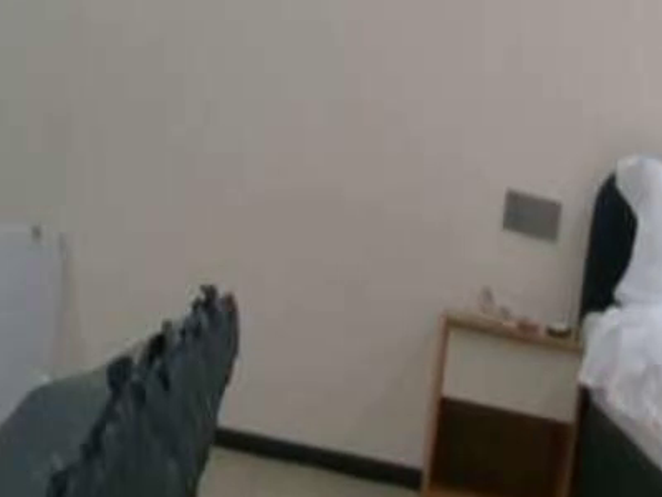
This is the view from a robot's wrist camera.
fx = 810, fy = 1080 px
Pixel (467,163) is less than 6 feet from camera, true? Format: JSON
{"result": false}
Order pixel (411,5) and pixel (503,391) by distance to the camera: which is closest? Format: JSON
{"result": "pixel (503,391)"}
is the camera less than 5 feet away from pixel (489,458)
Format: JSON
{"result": false}
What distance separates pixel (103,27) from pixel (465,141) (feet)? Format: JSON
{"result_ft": 3.6}
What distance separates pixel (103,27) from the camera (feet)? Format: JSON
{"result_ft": 8.5}
